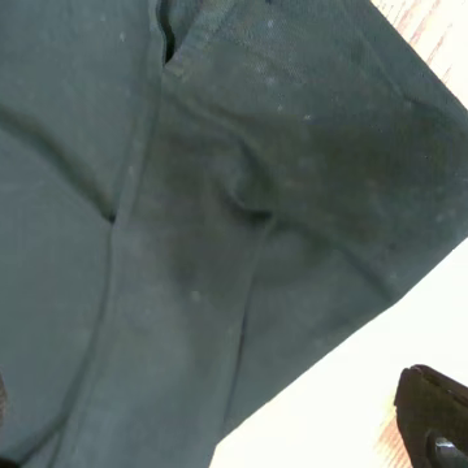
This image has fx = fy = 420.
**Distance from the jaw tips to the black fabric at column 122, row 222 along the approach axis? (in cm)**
13.5 cm

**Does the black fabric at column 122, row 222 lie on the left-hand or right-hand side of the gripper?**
Left

